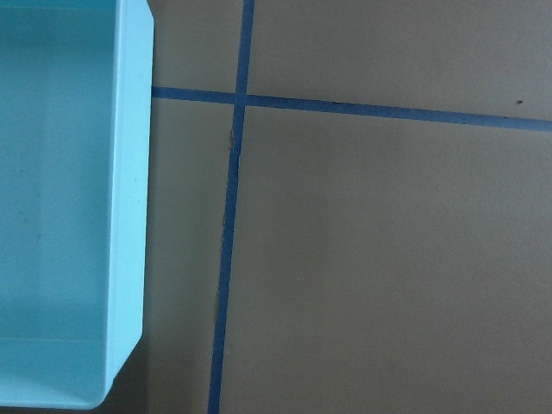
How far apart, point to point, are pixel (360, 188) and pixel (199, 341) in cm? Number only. 20.7
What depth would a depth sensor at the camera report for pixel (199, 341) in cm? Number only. 37.0
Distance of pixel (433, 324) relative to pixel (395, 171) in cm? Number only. 14.9
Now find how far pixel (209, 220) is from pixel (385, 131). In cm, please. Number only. 18.4
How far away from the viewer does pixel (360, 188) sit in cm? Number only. 37.3
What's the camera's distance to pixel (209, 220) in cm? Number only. 37.0
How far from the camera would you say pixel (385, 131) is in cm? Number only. 37.3
